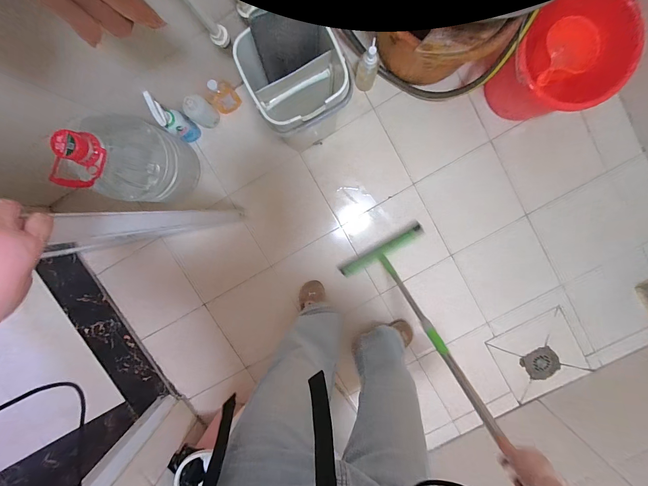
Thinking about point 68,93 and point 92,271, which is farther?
point 92,271

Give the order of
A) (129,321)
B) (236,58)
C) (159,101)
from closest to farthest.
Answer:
(236,58) → (159,101) → (129,321)

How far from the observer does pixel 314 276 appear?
1.10 meters

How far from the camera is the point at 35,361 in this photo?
1.04 m

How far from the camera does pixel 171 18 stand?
689 millimetres

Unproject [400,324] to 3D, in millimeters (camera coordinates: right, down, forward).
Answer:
(282, 301, 1067)

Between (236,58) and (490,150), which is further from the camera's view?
(490,150)

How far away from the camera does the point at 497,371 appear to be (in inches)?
43.59

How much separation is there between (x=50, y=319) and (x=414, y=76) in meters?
1.52

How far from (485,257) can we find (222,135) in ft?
3.47

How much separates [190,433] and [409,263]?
102.7 centimetres

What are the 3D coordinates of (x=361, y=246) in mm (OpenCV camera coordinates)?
(139, 14, 1067)

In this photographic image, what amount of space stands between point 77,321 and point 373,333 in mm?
1096

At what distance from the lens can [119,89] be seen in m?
0.77

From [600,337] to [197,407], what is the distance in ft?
5.15

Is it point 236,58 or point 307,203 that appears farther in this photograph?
point 307,203

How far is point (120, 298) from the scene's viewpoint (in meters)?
1.11

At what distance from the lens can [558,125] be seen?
100.6 cm

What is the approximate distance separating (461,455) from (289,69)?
1419 mm

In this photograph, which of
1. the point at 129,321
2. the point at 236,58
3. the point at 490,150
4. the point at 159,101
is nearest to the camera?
the point at 236,58

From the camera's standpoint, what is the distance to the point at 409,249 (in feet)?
3.46

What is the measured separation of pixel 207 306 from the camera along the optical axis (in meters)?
1.16

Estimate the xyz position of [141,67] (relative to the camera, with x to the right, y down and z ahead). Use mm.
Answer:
(-483, -466, 764)
